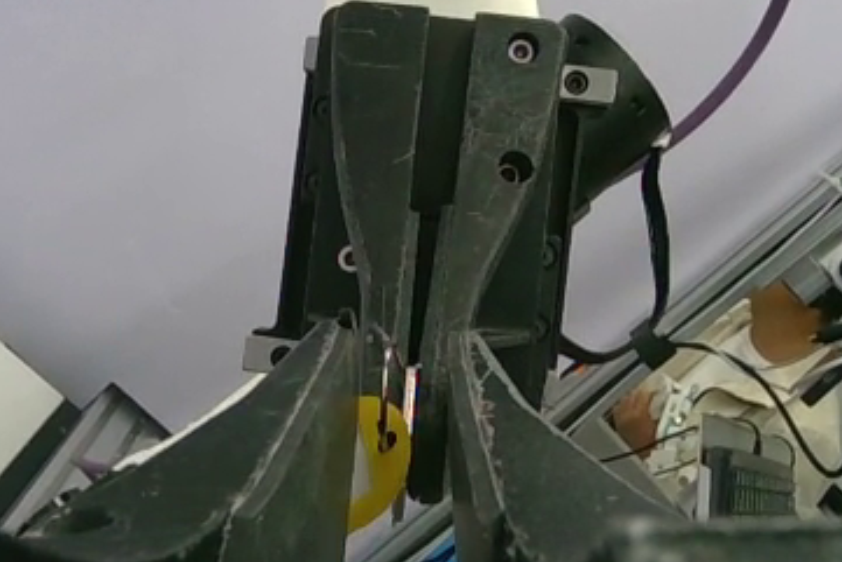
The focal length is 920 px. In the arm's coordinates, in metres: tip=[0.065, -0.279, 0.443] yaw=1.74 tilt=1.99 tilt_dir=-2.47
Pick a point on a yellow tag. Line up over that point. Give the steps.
Yellow tag: pixel (390, 455)
Where the gripper would land: (368, 370)
Offset right in the image ≈ 0.011 m
Offset up in the image ≈ -0.009 m
Image right, in the arm's axes = (cos(yaw), sin(yaw)) = (cos(1.74), sin(1.74)) = (-0.168, 0.986)
Image up, in the arm's axes = (-sin(yaw), cos(yaw)) = (-0.986, -0.168)
Move = offset right * image right + offset up * image up = 0.011 * (-0.168, 0.986) + (-0.009) * (-0.986, -0.168) = (0.007, 0.012) m
Target = tip + move = (0.065, -0.279) + (0.007, 0.012) = (0.072, -0.267) m
Distance to move = sqrt(0.007^2 + 0.012^2) = 0.014 m
Lined up to begin with (within 0.02 m)? 0.014 < 0.02, so yes
